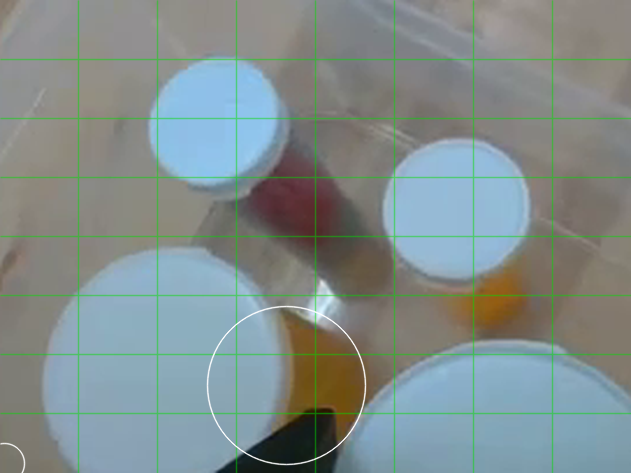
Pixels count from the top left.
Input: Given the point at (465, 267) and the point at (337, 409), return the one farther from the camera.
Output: the point at (337, 409)
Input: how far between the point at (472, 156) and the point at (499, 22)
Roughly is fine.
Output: approximately 9 cm
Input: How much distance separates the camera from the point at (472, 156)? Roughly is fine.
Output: approximately 13 cm
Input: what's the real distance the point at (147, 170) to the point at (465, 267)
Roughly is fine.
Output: approximately 13 cm
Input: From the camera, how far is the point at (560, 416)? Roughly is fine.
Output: approximately 9 cm
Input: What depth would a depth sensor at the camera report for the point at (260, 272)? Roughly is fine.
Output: approximately 21 cm
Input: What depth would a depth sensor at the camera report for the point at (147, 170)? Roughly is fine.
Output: approximately 23 cm
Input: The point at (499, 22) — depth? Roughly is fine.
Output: approximately 21 cm
